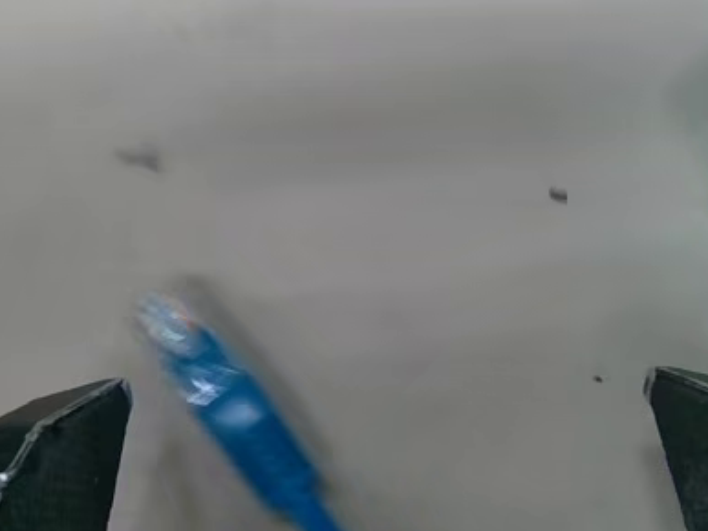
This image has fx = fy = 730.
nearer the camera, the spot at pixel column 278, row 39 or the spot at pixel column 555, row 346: spot at pixel column 555, row 346
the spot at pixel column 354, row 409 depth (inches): 4.7
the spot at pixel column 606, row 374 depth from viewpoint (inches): 4.9
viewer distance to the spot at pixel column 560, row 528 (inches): 4.3
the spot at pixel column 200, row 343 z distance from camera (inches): 4.8
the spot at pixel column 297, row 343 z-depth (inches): 4.9
